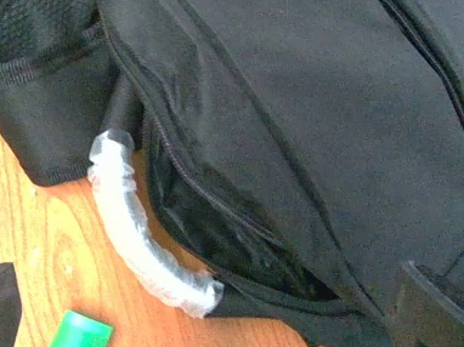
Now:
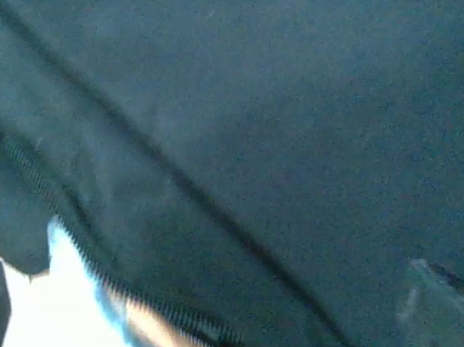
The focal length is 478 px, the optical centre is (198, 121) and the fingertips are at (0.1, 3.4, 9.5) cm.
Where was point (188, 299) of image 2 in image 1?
[240, 188]
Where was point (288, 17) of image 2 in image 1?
[325, 27]
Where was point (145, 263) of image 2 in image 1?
[219, 157]
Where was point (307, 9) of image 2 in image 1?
[335, 26]
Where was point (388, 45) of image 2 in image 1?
[375, 62]
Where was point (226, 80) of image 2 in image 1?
[288, 53]
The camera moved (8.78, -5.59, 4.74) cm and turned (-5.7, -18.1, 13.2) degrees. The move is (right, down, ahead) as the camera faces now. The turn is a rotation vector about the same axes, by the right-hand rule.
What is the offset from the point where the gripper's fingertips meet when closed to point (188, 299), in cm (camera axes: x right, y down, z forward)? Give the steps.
Match in image 1: (240, 188)
Lens distortion: small
With the camera's turn undone = (240, 188) rotated by (5.7, 18.1, -13.2) degrees = (410, 113)
Shift in x = 410 − 188 = 222 px
Pixels from centre = 410 − 198 = 212 px
Depth = (focal length × move right − pixels from centre × move ahead) ÷ shift = (478 × 8.78 − 212 × 4.74) ÷ 222 = (4196.84 − 1004.88) ÷ 222 = 3191.96 ÷ 222 = 14.4 cm
Right of the camera = (x − centre x) × depth ÷ focal length = (188 − 198) × 14.4 ÷ 478 = -0.3 cm
Down from the camera = (y − centre y) × depth ÷ focal length = (299 − 121) × 14.4 ÷ 478 = 5.4 cm
From the fingertips = (right, down, depth) − fingertips = (-0.3, 5.4, 14.4) − (0.1, 3.4, 9.5) = (-0.4, 2.0, 4.9) cm
Between the fingers? no
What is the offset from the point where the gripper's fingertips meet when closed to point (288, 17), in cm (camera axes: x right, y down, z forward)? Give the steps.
Match in image 1: (325, 27)
Lens distortion: small
With the camera's turn undone = (325, 27) rotated by (5.7, 18.1, -13.2) degrees = (476, -92)
Shift in x = 476 − 288 = 188 px
Pixels from centre = 476 − 198 = 278 px
Depth = (focal length × move right − pixels from centre × move ahead) ÷ shift = (478 × 8.78 − 278 × 4.74) ÷ 188 = (4196.84 − 1317.72) ÷ 188 = 2879.12 ÷ 188 = 15.3 cm
Right of the camera = (x − centre x) × depth ÷ focal length = (288 − 198) × 15.3 ÷ 478 = 2.9 cm
Down from the camera = (y − centre y) × depth ÷ focal length = (17 − 121) × 15.3 ÷ 478 = -3.3 cm
From the fingertips = (right, down, depth) − fingertips = (2.9, -3.3, 15.3) − (0.1, 3.4, 9.5) = (2.8, -6.7, 5.8) cm
Between the fingers? no
